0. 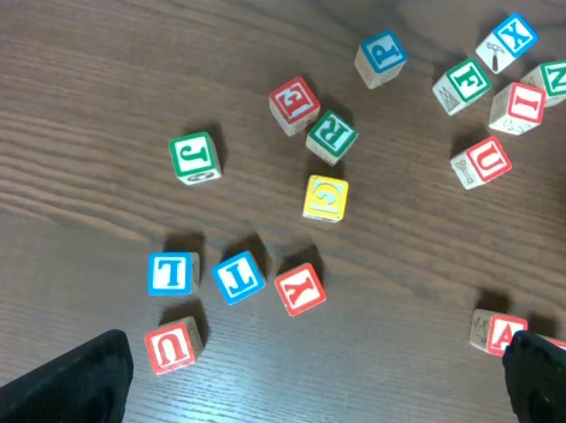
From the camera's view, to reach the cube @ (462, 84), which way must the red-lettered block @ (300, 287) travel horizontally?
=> right
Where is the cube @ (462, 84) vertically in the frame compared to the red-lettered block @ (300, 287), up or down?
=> up
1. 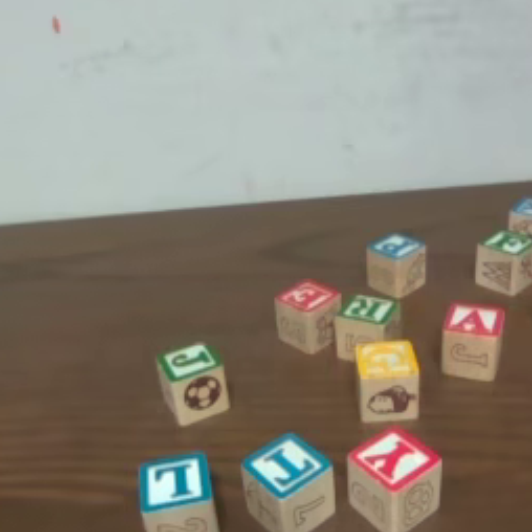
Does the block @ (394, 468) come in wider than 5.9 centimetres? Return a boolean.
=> false
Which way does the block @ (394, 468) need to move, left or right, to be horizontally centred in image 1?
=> left
